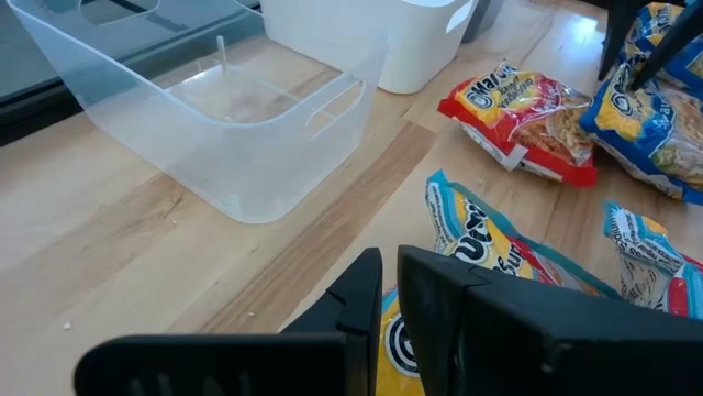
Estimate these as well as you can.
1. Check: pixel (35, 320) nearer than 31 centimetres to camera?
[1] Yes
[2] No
1
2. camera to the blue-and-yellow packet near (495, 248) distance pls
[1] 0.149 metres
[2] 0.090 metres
1
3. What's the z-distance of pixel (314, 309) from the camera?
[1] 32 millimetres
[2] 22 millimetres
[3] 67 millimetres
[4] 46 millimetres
3
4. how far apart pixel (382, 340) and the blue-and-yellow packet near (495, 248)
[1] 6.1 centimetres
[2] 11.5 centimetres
1
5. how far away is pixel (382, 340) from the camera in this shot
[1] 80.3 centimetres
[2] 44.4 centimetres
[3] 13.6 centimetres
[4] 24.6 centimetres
3
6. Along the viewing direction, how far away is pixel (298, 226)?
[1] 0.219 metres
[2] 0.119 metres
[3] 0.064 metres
1
